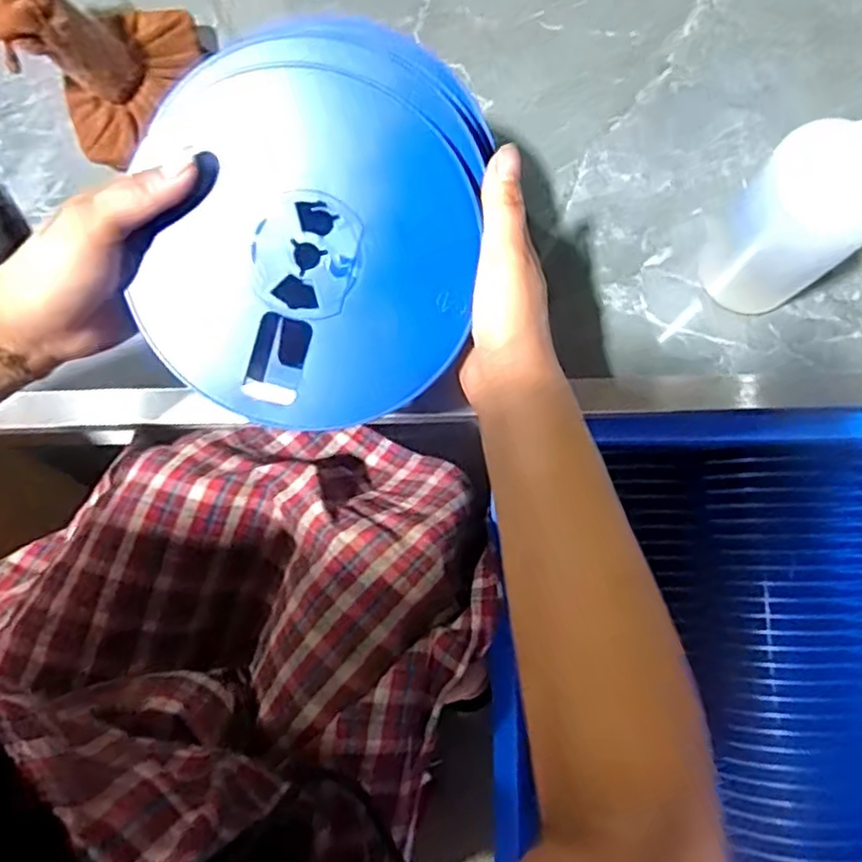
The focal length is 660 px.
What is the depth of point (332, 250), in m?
0.321
